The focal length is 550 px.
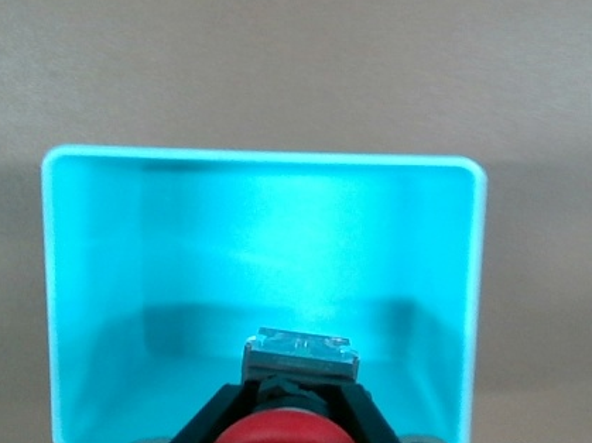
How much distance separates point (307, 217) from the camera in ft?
0.863

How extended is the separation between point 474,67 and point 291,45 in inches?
3.28

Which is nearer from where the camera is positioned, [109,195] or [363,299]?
[109,195]

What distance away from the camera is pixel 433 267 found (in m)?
0.250

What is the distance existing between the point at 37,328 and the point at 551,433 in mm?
260

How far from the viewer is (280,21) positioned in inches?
9.57

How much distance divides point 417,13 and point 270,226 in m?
0.119

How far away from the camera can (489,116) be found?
0.246 metres

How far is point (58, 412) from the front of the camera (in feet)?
0.648

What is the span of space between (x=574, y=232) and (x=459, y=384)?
10.4 centimetres

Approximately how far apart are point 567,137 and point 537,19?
0.183 feet

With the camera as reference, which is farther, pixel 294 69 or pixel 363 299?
pixel 363 299

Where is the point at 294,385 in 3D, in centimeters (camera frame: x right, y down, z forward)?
(0.0, 4.0, 13.4)

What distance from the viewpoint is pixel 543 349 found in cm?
26.4

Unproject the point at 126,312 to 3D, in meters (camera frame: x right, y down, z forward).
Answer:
(-0.076, 0.041, 0.253)

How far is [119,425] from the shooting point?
22.3cm

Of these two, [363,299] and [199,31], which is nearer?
[199,31]

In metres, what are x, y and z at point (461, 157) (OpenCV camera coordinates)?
(0.077, -0.030, 0.249)

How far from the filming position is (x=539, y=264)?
0.257 meters

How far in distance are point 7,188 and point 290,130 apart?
13.4cm

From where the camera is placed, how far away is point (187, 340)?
0.274m
